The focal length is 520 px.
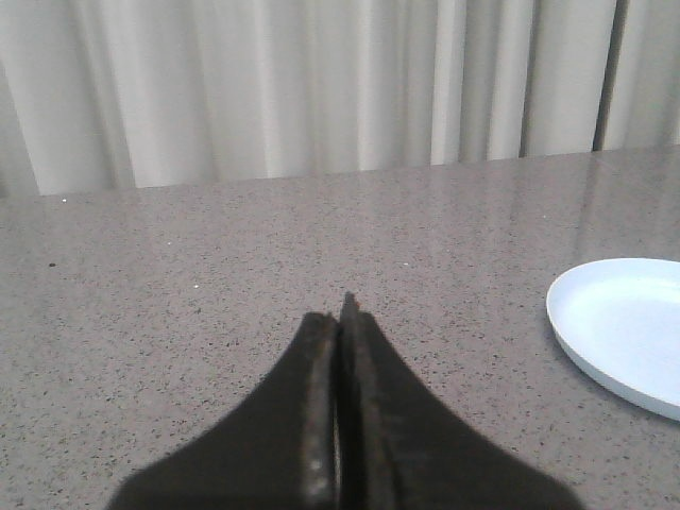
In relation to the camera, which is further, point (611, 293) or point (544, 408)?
point (611, 293)

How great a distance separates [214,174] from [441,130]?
330mm

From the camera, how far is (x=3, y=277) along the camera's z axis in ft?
1.668

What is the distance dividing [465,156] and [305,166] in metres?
0.240

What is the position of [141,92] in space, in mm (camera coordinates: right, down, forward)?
(-251, -174, 660)

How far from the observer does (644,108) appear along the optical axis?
78.5 centimetres

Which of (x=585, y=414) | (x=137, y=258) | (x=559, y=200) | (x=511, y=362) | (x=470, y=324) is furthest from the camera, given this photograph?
(x=559, y=200)

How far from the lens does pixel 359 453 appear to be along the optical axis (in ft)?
0.255

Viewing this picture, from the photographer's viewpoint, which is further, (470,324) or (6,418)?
(470,324)

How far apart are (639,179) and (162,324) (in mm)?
602

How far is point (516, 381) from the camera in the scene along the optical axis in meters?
0.352

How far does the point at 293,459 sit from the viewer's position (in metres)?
0.062

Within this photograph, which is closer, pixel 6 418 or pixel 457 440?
pixel 457 440

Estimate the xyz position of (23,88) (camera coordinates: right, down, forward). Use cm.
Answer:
(-39.0, -17.6, 64.7)

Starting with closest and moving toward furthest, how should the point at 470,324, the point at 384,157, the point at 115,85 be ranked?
the point at 470,324, the point at 115,85, the point at 384,157

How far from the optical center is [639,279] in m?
0.443

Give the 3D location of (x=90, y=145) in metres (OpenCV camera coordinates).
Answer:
(-0.334, -0.116, 0.702)

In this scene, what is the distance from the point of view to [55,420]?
0.339m

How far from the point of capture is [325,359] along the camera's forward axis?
0.092 m

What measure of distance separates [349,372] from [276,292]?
0.374 m

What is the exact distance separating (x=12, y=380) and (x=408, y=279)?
0.318m

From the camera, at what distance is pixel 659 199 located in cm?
61.5
